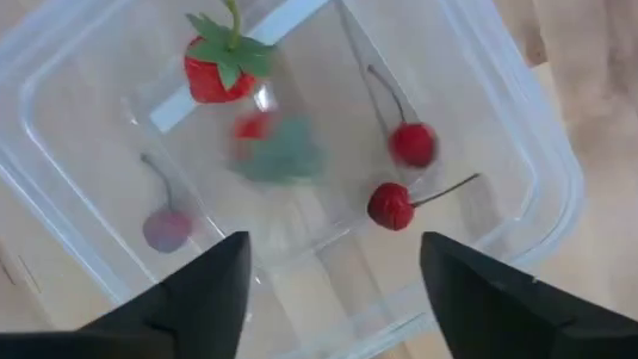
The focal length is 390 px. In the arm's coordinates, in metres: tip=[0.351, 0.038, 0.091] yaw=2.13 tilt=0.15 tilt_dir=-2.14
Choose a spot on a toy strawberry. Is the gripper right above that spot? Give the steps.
Toy strawberry: at (228, 59)
Where the gripper would land: (342, 176)
Error right in the picture ≈ -0.050 m
Error up in the picture ≈ 0.057 m
Picture right, in the arm's axes = (cos(yaw), sin(yaw)) = (cos(2.13), sin(2.13)) = (-0.531, 0.848)
Picture up, in the arm's axes = (-sin(yaw), cos(yaw)) = (-0.848, -0.531)
Move = error right * picture right + error up * picture up = -0.050 * (-0.531, 0.848) + 0.057 * (-0.848, -0.531) = (-0.022, -0.073) m
Goal = tip + move = (0.351, 0.038) + (-0.022, -0.073) = (0.329, -0.035) m
Distance to move = sqrt((-0.022)^2 + (-0.073)^2) = 0.076 m
Lined up (within 0.02 m)? 0.076 >= 0.02, so no
